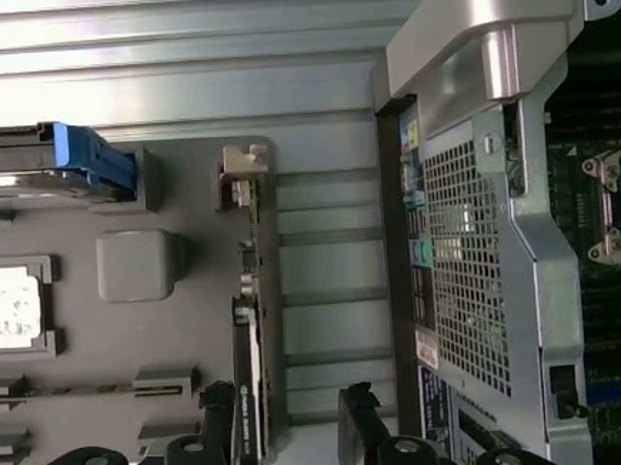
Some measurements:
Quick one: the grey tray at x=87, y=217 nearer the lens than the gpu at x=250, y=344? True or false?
False.
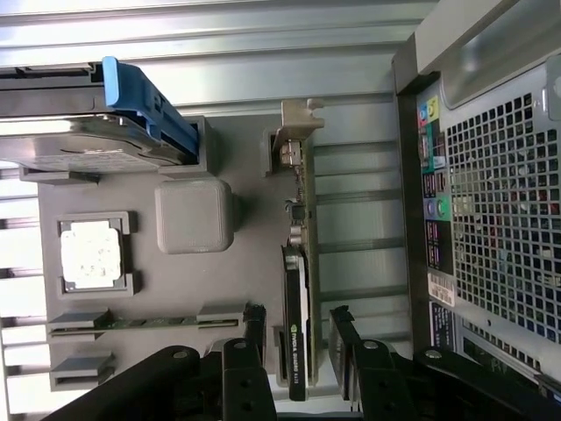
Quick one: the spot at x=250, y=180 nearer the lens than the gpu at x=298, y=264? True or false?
False.
